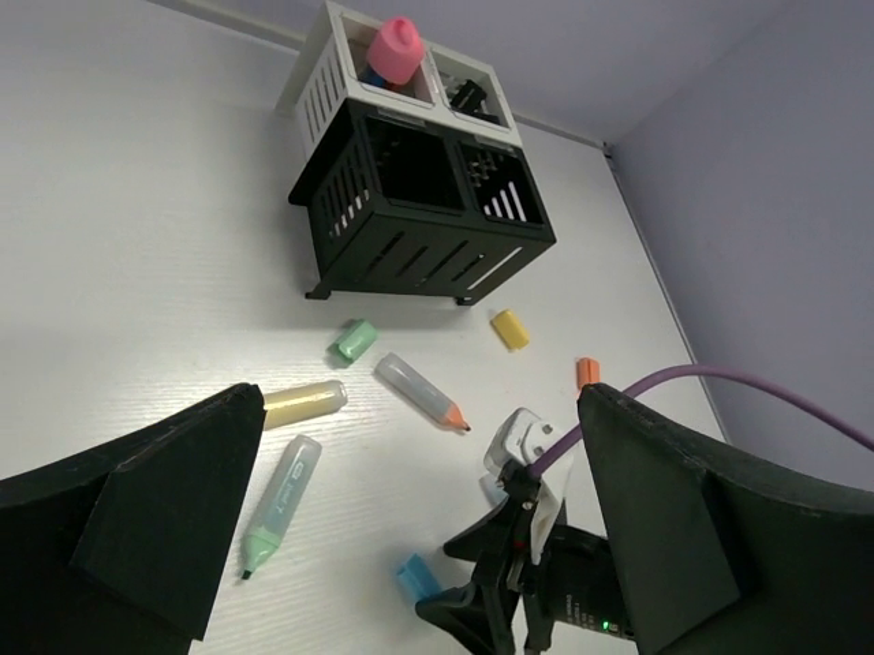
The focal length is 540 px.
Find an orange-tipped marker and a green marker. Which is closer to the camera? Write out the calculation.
Orange-tipped marker: at (392, 369), depth ≈ 46.5 cm
Green marker: at (283, 494), depth ≈ 36.6 cm
Comparison: 36.6 < 46.5
Closer: green marker
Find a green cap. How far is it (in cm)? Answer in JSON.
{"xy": [359, 337], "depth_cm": 45.2}
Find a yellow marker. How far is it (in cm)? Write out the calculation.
Location: (511, 330)
Edge pixels: (500, 314), (522, 347)
Size in the image = √((522 − 500)² + (347 − 314)²) = 40 px
True size ≈ 4.2 cm
Distance from the camera = focal length × true size ÷ size in the image = 540 × 4.2 ÷ 40 = 56.7 cm
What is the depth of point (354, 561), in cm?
38.7
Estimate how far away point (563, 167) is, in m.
0.806
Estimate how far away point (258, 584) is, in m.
0.346
